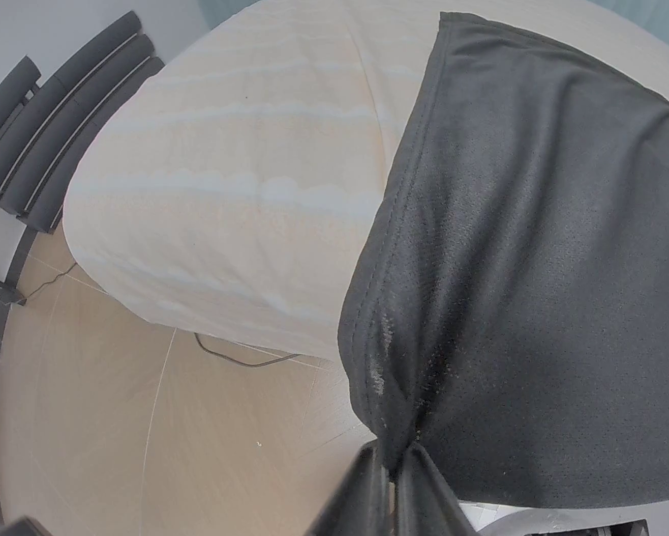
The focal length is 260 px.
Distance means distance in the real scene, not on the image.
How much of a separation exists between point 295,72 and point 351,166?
0.147 metres

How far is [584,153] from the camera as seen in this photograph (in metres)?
0.125

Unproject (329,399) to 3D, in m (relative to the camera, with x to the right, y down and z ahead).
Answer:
(-0.017, 0.264, 0.497)

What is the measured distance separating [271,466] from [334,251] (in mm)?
547

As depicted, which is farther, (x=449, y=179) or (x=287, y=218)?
(x=287, y=218)

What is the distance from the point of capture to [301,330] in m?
0.205

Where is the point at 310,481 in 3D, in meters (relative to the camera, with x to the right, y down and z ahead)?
(-0.067, 0.424, 0.437)

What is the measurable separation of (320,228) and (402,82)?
14.3 centimetres

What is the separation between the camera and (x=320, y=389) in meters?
0.510

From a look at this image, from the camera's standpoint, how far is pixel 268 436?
493mm

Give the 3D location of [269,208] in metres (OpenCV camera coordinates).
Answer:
(-0.039, -0.035, 0.158)

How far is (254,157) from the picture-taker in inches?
6.87

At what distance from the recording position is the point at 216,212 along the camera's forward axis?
168 millimetres

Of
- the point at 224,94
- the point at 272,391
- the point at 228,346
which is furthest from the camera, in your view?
the point at 228,346

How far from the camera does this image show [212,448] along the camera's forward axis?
513 mm

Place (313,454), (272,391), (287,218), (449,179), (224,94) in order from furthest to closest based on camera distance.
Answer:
1. (272,391)
2. (313,454)
3. (224,94)
4. (287,218)
5. (449,179)

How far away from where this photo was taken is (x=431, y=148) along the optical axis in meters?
0.138

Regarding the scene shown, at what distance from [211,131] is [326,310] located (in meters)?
0.171

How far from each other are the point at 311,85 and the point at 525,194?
18.6 cm

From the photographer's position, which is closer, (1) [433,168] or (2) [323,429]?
(1) [433,168]

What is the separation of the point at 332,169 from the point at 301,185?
2.0cm

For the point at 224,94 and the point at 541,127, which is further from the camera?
the point at 224,94

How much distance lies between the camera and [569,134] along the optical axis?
0.133 metres
